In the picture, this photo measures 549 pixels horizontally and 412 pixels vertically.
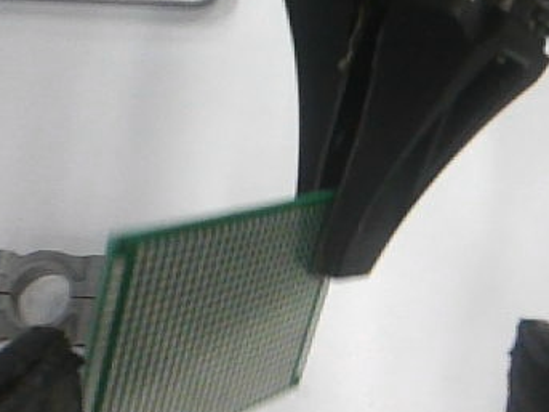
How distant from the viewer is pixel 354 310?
0.323m

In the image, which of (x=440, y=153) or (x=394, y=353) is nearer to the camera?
(x=440, y=153)

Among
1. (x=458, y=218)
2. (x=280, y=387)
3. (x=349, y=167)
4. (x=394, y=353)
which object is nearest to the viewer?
(x=349, y=167)

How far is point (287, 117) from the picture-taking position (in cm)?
36.1

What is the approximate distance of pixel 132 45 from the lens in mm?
383

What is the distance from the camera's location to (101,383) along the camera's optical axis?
0.149m

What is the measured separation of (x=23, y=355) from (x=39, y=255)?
9.44 inches

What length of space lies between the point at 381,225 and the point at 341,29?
0.047 meters

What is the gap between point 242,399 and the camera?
7.48 inches

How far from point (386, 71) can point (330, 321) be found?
175 mm

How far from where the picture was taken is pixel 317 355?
1.040ft

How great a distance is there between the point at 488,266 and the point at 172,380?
0.642 feet

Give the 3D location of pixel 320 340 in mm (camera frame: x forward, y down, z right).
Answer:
(319, 55, 19)

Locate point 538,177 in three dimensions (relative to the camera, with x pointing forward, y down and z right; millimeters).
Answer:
(340, -13, 115)

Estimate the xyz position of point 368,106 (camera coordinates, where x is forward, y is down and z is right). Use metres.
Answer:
(0.169, -0.021, 0.020)

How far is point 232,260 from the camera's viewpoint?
162mm

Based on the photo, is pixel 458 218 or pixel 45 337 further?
pixel 458 218

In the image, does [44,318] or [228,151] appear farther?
[228,151]

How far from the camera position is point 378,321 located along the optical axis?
1.051ft

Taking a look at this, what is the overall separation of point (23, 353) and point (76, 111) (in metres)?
0.283

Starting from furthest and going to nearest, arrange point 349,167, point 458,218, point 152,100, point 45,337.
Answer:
1. point 152,100
2. point 458,218
3. point 349,167
4. point 45,337

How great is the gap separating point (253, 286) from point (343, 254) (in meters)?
0.023

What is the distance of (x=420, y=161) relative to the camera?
0.188 metres
